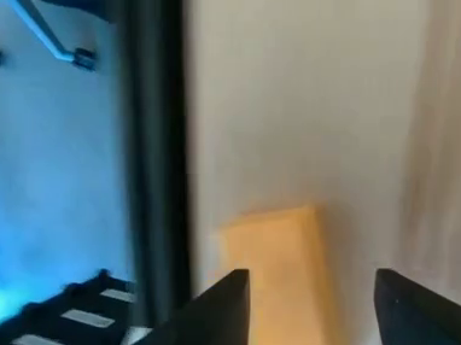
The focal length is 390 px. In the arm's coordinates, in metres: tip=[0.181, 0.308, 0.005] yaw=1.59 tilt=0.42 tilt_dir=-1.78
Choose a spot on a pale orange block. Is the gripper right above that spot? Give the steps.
Pale orange block: pixel (273, 241)
Spot straight below the gripper: (326, 275)
Error right in the image ≈ -0.015 m
Error up in the image ≈ 0.010 m
Image right, in the arm's axes = (cos(yaw), sin(yaw)) = (cos(1.59), sin(1.59)) = (-0.019, 1.000)
Image up, in the arm's axes = (-sin(yaw), cos(yaw)) = (-1.000, -0.019)
Move = error right · image right + error up · image up = -0.015 · (-0.019, 1.000) + 0.010 · (-1.000, -0.019) = (-0.010, -0.015) m
New position = tip + move = (0.181, 0.308) + (-0.010, -0.015) = (0.171, 0.293) m
Length of the move = √((-0.010)² + (-0.015)²) = 0.018 m
Lined up (within 0.02 m)? 0.018 < 0.02, so yes
